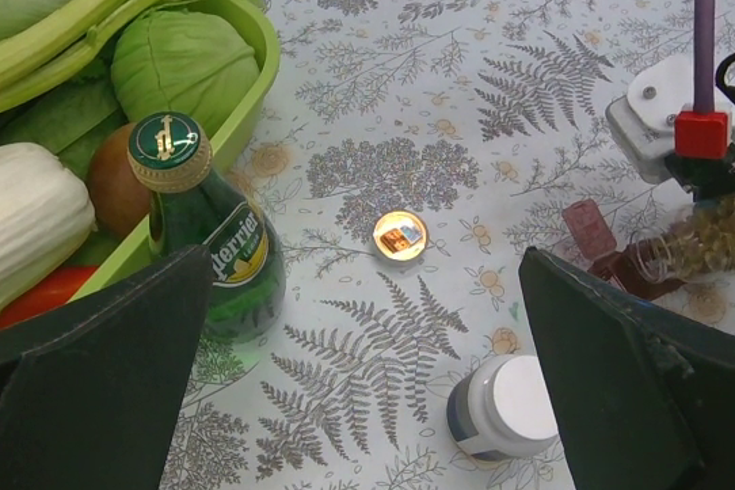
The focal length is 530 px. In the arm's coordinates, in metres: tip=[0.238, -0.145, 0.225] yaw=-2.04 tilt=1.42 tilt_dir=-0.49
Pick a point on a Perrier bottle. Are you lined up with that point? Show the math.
Perrier bottle: pixel (197, 208)
Going straight down, the gripper lands at: (335, 397)
Gap right in the picture ≈ -0.064 m
Gap up in the picture ≈ 0.044 m
Picture right, in the arm's axes = (cos(yaw), sin(yaw)) = (cos(-2.04), sin(-2.04)) = (-0.452, -0.892)
Picture up, in the arm's axes = (-sin(yaw), cos(yaw)) = (0.892, -0.452)
Move = gap right · picture right + gap up · picture up = -0.064 · (-0.452, -0.892) + 0.044 · (0.892, -0.452) = (0.068, 0.037) m
Target = tip + move = (0.238, -0.145) + (0.068, 0.037) = (0.306, -0.108) m
Distance to move = √(0.068² + 0.037²) = 0.077 m
Lined up (within 0.02 m)? 0.077 ≥ 0.02, so no
